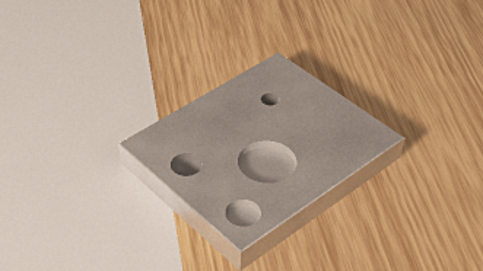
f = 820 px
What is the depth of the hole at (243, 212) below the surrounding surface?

About 0.4 cm.

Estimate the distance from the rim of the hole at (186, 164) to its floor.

About 1.1 cm.

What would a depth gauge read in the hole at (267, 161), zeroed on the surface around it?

About 0.4 cm.

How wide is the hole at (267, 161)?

About 2.6 cm.

